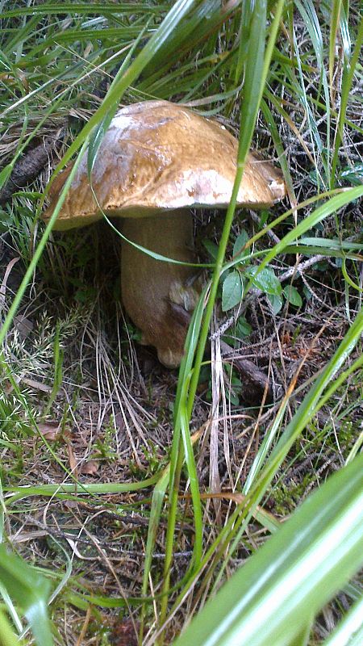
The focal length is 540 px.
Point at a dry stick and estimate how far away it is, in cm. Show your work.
Pixel: (259, 292)
Edges: (210, 337), (320, 253)
Size in the image = sqrt((320 - 210)^2 + (337 - 253)^2) = 138 px
True size: about 8.8 cm
Distance = focal length * true size / size in the image = 540 * 8.8 / 138 = 34.4 cm
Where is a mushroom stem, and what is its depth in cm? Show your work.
Pixel: (160, 280)
Edges: (156, 216), (166, 366)
Size in the image = sqrt((166 - 156)^2 + (366 - 216)^2) = 150 px
True size: about 9.9 cm
Distance = focal length * true size / size in the image = 540 * 9.9 / 150 = 35.6 cm
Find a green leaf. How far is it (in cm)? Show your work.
Pixel: (231, 291)
Edges: (227, 311), (236, 270)
Size in the image = sqrt((236 - 227)^2 + (311 - 270)^2) = 42 px
True size: about 2.4 cm
Distance = focal length * true size / size in the image = 540 * 2.4 / 42 = 30.9 cm
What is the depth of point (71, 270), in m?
0.392
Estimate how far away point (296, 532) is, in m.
0.141
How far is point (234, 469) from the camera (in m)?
0.291
